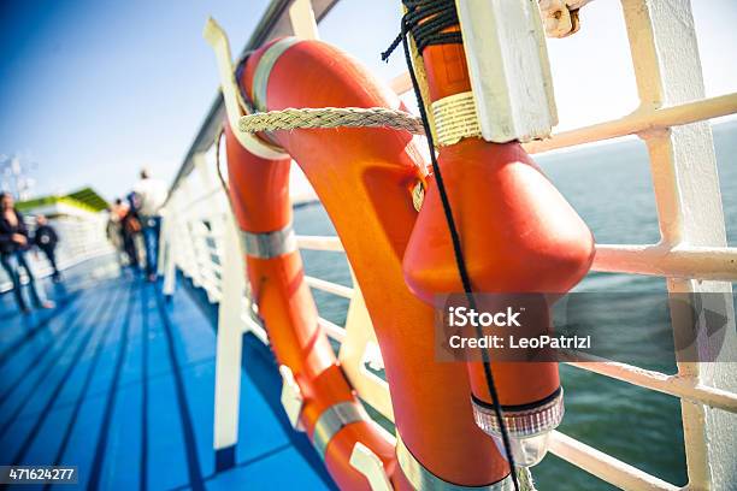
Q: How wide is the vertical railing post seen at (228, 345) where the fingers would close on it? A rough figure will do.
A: The vertical railing post seen at (228, 345): about 8 cm.
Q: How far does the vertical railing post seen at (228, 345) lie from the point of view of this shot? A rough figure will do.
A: It's roughly 182 cm from the lens.
